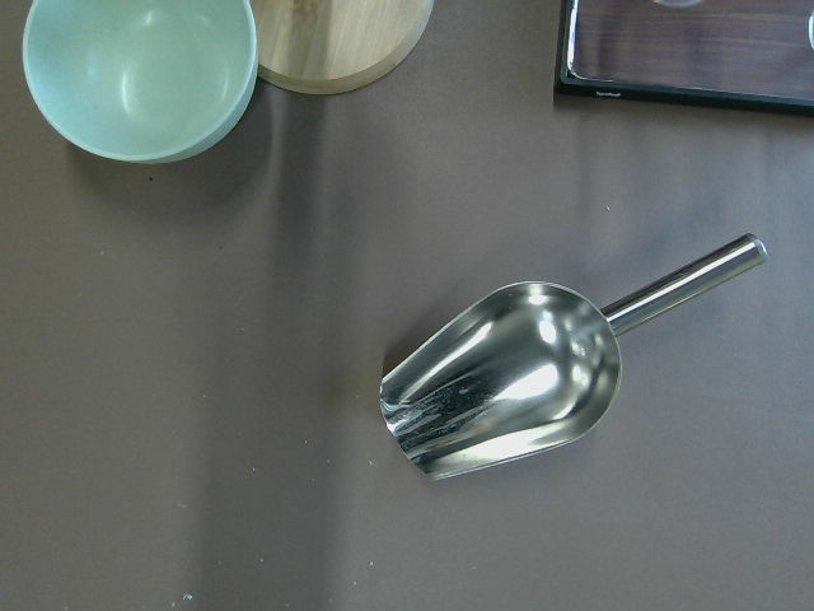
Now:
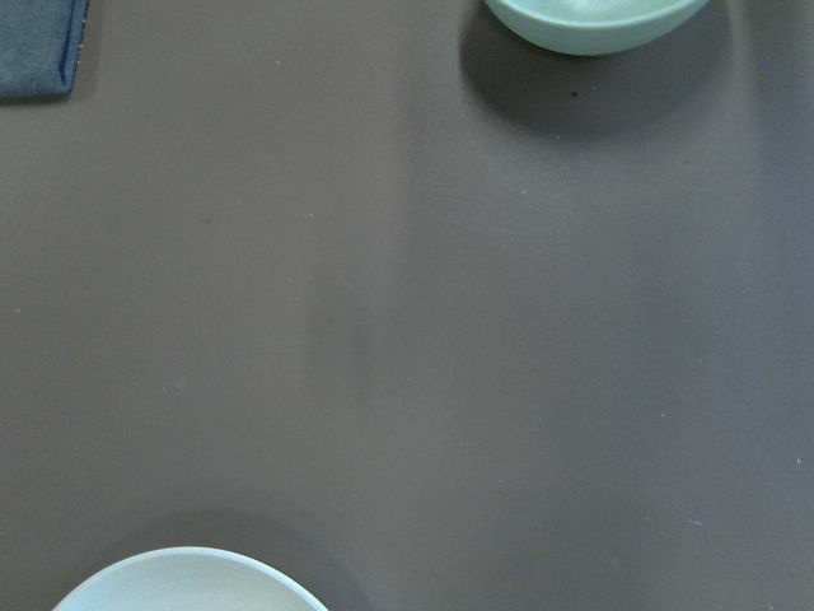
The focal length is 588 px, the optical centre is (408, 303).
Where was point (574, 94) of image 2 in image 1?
[153, 178]
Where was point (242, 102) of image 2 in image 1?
out of view
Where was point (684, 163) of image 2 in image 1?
[220, 247]
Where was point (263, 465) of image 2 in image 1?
out of view
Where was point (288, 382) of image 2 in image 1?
out of view
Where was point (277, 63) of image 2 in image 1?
out of view
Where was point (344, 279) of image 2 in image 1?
out of view
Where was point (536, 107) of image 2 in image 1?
[122, 184]
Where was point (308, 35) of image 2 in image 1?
out of view
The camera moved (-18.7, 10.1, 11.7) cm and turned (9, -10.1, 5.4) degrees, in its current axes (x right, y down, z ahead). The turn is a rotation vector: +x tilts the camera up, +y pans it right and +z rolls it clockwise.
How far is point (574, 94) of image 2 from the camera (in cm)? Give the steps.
Same point in image 1: (153, 178)
Lens distortion: small
Without the rotation = (153, 178) rotated by (-9, 10.1, -5.4) degrees = (266, 295)
Shift in x = 266 - 574 = -308 px
Pixels from centre = 266 - 408 = -142 px
Depth = (focal length × move right - pixels from centre × move ahead) / shift = (588 × (-18.7) - (-142) × 11.7) / (-308) = (-10995.6 - (-1661.4)) / (-308) = -9334.2 / (-308) = 30.3 cm
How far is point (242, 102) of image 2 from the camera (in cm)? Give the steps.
Same point in image 1: out of view, so can't triangulate
Depth ≈ 33.9 cm
